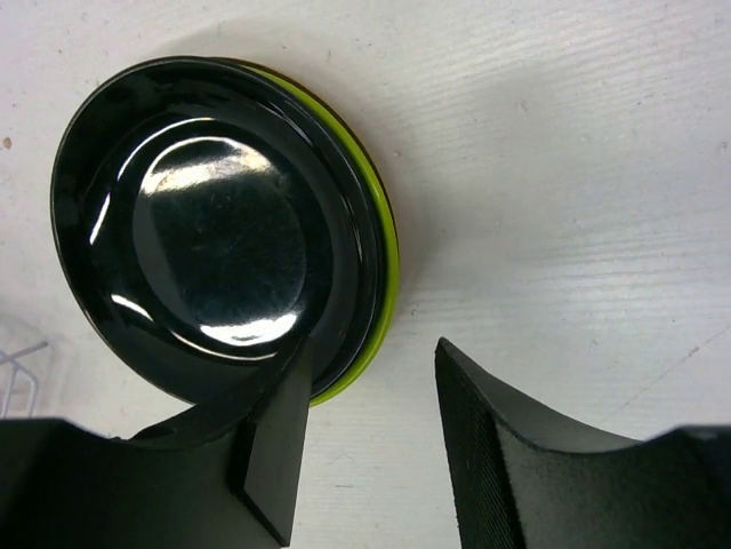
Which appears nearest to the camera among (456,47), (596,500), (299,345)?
(596,500)

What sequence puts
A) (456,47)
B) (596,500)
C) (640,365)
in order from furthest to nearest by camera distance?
(640,365) → (456,47) → (596,500)

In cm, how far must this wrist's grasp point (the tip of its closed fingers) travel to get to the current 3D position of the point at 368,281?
2.6

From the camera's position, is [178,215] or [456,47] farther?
[178,215]

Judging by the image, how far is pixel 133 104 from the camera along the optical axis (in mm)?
168

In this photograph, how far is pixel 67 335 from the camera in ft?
0.867

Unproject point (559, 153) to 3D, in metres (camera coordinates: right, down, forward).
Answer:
(0.067, -0.046, 0.161)

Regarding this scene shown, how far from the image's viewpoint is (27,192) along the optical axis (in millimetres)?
235

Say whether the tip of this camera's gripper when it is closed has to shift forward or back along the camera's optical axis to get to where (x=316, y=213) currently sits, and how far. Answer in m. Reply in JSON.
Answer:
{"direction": "forward", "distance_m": 0.021}

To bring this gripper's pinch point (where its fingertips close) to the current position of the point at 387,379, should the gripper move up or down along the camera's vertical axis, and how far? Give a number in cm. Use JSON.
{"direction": "down", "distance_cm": 2.8}

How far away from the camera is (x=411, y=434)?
22.2 centimetres

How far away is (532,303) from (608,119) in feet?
0.239

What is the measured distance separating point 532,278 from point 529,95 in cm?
6.9

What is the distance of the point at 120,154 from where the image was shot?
0.598 feet

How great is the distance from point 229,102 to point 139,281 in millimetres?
96

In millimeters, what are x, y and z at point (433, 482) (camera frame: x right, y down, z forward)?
(30, 102, 228)

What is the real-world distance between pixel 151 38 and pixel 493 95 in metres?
0.144

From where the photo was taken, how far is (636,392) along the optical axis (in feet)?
0.603

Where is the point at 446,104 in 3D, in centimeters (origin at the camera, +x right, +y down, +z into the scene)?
(2.6, -6.6, 16.6)

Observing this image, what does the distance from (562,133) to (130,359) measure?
20.9 cm

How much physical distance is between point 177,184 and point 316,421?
13.4cm

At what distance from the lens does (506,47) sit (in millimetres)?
154

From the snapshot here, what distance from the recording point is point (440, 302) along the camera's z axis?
0.194 m

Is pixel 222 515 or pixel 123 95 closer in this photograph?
pixel 222 515

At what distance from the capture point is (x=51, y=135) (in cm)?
21.8

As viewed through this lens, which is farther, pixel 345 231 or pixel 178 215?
pixel 178 215

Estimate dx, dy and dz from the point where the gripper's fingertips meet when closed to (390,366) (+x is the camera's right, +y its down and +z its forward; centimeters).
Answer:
(0.9, 2.2, 6.2)
